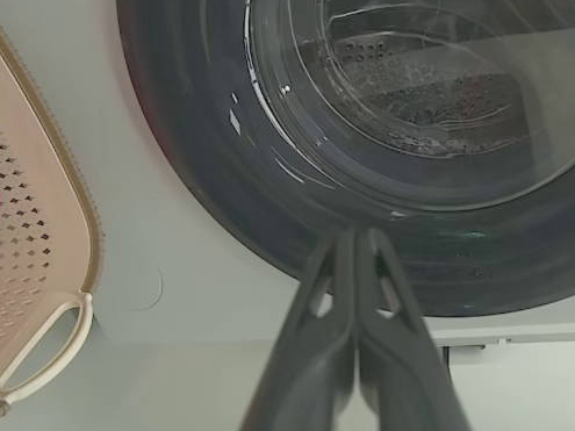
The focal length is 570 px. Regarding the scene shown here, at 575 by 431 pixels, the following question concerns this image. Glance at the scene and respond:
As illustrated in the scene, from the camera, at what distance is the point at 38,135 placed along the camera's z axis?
0.48 metres

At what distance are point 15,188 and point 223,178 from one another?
0.17m

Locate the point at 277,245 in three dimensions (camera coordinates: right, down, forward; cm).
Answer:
(-0.7, 2.7, 50.4)

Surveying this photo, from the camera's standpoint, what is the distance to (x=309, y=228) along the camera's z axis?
0.49 metres

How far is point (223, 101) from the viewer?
1.531 ft

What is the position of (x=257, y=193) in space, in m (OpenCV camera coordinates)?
(-0.025, -0.019, 0.495)

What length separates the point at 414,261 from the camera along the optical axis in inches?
18.78

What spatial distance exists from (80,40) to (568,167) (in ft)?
1.40

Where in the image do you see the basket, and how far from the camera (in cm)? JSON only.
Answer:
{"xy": [52, 225], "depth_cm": 50.0}

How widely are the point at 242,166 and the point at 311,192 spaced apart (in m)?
0.06

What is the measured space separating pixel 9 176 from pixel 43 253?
0.235 feet

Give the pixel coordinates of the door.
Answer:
(461,15)

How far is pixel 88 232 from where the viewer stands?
0.50 m

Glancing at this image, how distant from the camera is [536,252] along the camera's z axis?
453mm

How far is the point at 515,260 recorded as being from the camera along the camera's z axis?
1.503ft

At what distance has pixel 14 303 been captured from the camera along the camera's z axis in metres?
0.50
